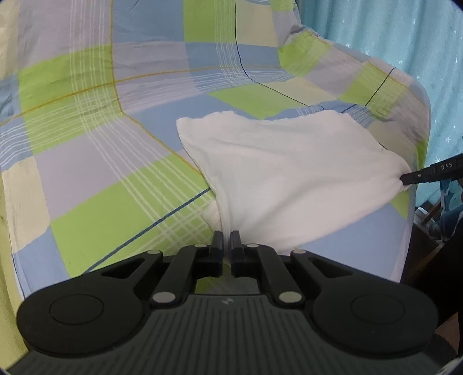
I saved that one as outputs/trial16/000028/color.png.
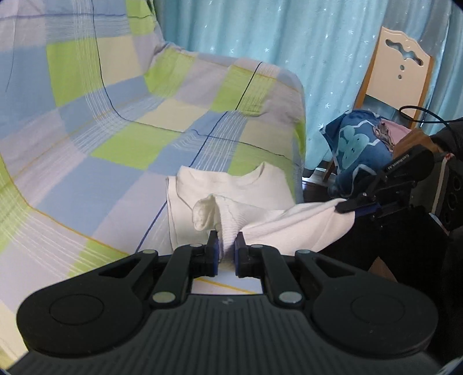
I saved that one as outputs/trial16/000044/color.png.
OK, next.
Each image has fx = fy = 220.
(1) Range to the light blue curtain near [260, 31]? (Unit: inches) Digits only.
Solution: 28.7
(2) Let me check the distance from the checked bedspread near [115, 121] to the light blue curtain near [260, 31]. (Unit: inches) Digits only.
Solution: 27.0
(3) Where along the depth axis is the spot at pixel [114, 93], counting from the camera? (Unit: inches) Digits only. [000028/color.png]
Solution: 12.9
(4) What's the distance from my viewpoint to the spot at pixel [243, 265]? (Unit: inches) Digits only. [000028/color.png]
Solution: 3.9
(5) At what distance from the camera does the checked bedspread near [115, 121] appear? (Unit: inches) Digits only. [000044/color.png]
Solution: 20.6
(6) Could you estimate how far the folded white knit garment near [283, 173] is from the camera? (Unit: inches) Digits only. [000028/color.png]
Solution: 9.8
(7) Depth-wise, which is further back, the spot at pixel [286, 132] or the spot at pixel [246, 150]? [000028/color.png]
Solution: spot at pixel [286, 132]
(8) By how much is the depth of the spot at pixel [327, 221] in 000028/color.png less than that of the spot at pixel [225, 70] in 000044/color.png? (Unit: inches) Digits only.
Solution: 17.6
